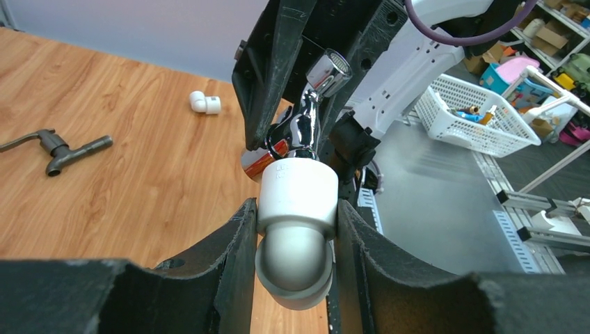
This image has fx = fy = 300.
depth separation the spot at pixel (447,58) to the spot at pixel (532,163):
95 inches.
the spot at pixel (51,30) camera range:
27 inches.
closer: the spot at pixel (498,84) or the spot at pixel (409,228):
The spot at pixel (409,228).
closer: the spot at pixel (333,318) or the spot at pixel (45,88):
The spot at pixel (333,318).
